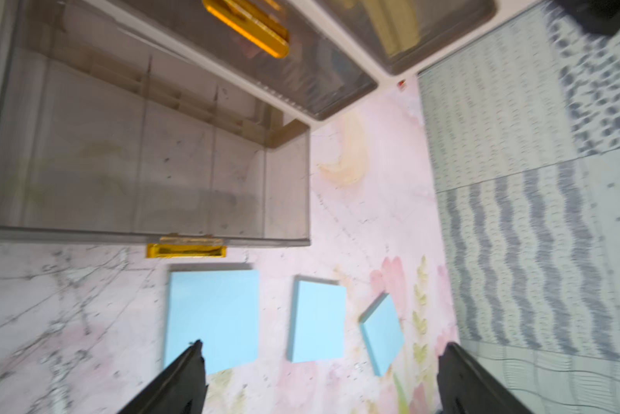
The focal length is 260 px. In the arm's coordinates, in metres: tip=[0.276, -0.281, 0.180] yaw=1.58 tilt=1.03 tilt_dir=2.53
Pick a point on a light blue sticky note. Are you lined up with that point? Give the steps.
Light blue sticky note: pixel (212, 301)
Spot straight below the gripper: (181, 328)
Gap right in the picture ≈ 0.022 m
Gap up in the picture ≈ 0.019 m
Picture right, in the arm's axes = (cos(yaw), sin(yaw)) = (cos(1.58), sin(1.58)) = (-0.009, 1.000)
Picture up, in the arm's axes = (-sin(yaw), cos(yaw)) = (-1.000, -0.009)
Move = gap right × picture right + gap up × picture up = 0.022 × (-0.009, 1.000) + 0.019 × (-1.000, -0.009) = (-0.019, 0.022) m
Goal = tip + move = (0.276, -0.281) + (-0.019, 0.022) = (0.257, -0.259) m
Distance to move = √((-0.019)² + 0.022²) = 0.029 m
Lined up (within 0.02 m)? 0.029 ≥ 0.02, so no
